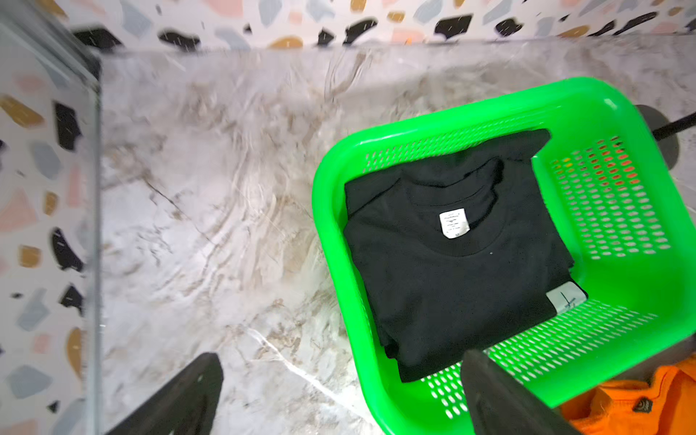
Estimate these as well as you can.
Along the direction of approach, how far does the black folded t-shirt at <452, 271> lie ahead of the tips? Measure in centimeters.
16.3 cm
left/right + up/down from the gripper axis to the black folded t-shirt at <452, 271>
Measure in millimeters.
Right: 124 mm; down: 82 mm
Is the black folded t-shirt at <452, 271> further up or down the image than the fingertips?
Up
